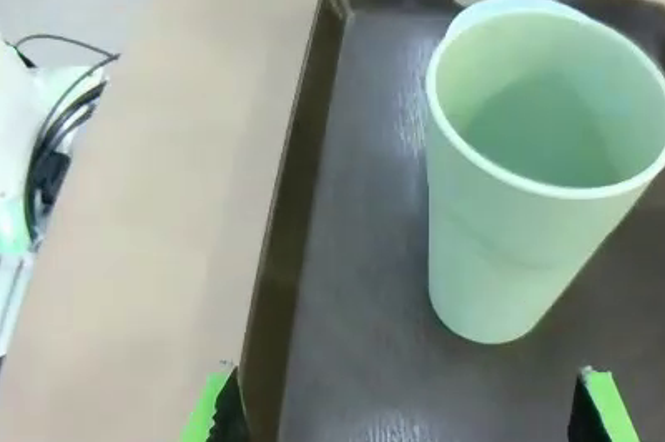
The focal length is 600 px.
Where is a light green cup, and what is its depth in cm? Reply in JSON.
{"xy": [552, 120], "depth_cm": 25.1}
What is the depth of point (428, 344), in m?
0.311
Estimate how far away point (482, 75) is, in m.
0.234
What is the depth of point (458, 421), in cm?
28.9
